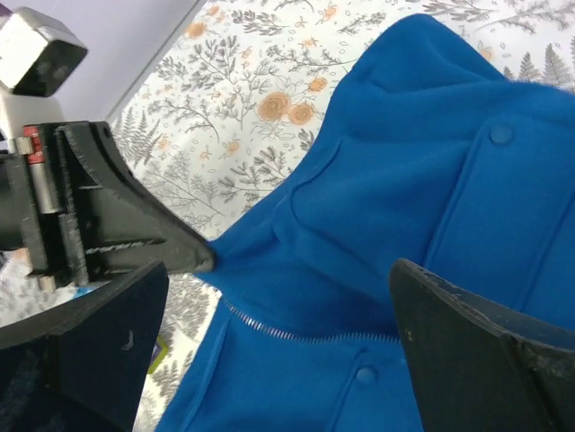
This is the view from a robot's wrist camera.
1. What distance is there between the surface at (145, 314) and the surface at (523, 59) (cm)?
Straight-line distance, the surface at (145, 314) to the surface at (523, 59): 38.3 cm.
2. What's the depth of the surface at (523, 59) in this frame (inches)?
Looking through the camera, the surface at (523, 59) is about 13.8 in away.
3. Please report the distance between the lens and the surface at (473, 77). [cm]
From the viewpoint of this photo, the surface at (473, 77) is 33.3 cm away.
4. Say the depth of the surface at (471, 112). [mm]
Looking through the camera, the surface at (471, 112) is about 306 mm away.
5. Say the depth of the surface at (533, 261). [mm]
The surface at (533, 261) appears at a camera distance of 267 mm.
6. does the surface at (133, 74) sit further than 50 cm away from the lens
Yes
